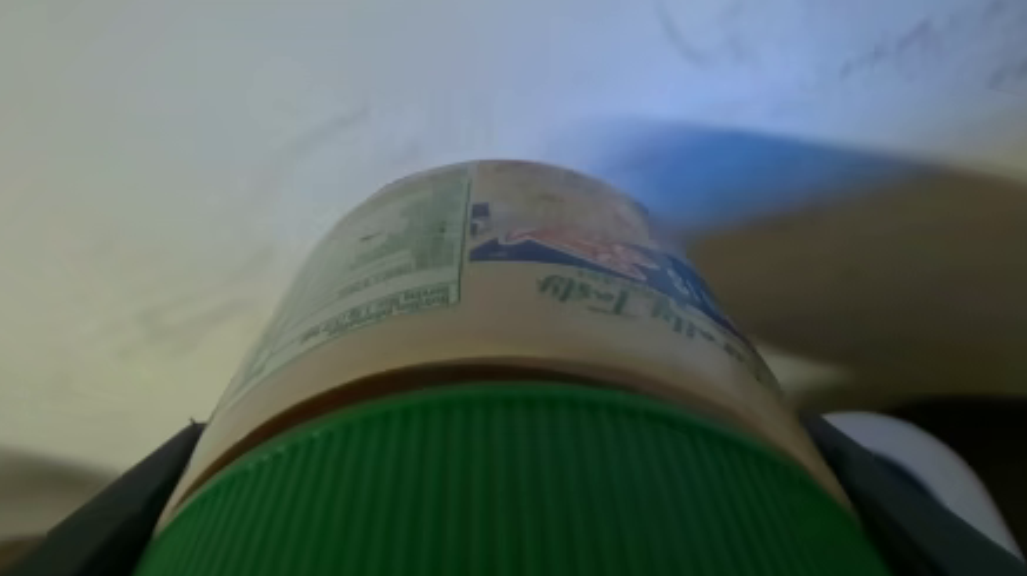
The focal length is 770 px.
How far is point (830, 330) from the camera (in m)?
0.19
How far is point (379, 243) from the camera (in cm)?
8.8
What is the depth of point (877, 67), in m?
0.12
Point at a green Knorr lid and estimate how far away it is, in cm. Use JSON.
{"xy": [494, 506], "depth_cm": 5.2}
